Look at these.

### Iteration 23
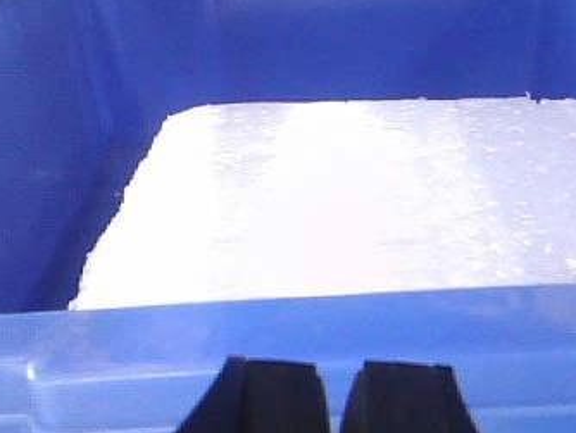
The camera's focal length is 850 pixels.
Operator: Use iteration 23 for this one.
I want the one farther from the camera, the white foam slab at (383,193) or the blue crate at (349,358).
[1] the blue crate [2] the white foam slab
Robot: [2] the white foam slab
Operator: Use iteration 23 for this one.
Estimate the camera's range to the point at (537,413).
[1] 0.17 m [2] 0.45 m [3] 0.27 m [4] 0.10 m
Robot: [1] 0.17 m

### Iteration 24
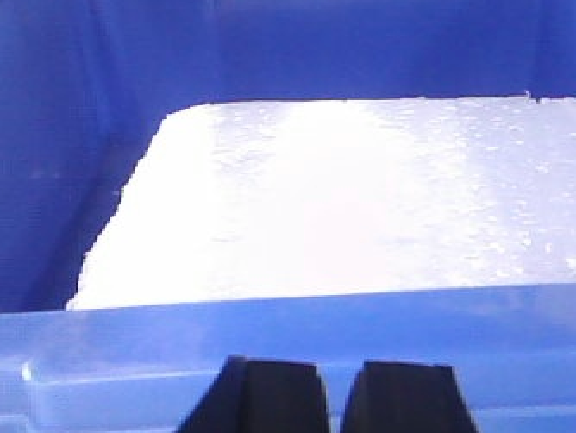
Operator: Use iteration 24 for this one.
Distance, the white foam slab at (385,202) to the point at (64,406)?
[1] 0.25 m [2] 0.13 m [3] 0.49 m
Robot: [1] 0.25 m
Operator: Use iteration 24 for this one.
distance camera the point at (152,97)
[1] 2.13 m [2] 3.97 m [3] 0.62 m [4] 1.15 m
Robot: [3] 0.62 m
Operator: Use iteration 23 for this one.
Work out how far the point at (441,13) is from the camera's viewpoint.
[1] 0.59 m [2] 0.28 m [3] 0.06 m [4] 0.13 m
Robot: [1] 0.59 m
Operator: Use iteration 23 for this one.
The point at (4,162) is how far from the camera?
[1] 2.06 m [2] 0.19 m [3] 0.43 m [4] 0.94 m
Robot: [3] 0.43 m
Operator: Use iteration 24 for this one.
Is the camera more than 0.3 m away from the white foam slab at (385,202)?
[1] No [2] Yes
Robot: [2] Yes
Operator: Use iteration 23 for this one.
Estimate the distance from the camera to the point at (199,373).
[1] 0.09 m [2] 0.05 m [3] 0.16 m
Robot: [3] 0.16 m
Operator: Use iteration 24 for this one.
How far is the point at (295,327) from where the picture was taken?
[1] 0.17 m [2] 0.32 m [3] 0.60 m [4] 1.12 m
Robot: [1] 0.17 m
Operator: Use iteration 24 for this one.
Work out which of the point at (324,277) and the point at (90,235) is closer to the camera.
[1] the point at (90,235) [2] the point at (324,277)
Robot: [2] the point at (324,277)
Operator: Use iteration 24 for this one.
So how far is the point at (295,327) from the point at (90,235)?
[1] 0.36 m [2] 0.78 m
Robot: [1] 0.36 m
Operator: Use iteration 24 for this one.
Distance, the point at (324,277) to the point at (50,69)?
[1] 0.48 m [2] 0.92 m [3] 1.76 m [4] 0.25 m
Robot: [4] 0.25 m
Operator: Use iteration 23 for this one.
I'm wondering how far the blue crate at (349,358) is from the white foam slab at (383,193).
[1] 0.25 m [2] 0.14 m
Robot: [1] 0.25 m
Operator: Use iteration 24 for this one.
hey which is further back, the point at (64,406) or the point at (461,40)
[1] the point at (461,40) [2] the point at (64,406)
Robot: [1] the point at (461,40)
